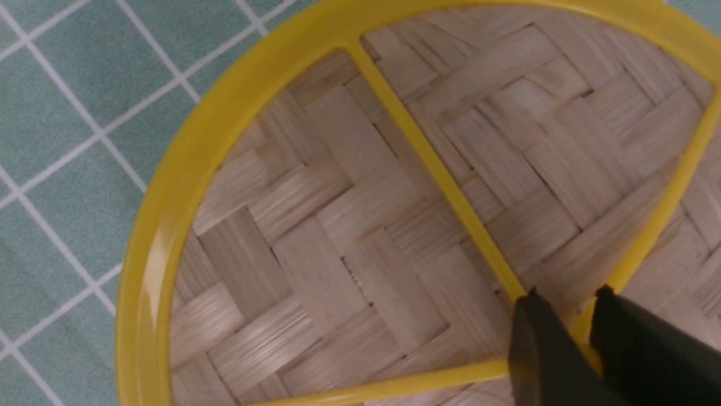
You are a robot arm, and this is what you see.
**What's the depth of the spot at (3, 233) in this frame in cm?**
21.3 cm.

**Next, the distance between the spot at (143, 141) and the spot at (83, 290). Answer in cm.**
6.7 cm.

**What's the camera depth reading for the spot at (143, 141) in cm?**
21.9 cm.

**Tell me the distance from the viewpoint to the spot at (112, 212). Answer in cm.**
21.6 cm.

**Could you estimate how far the spot at (83, 290) is from the camera in cm?**
21.3 cm.

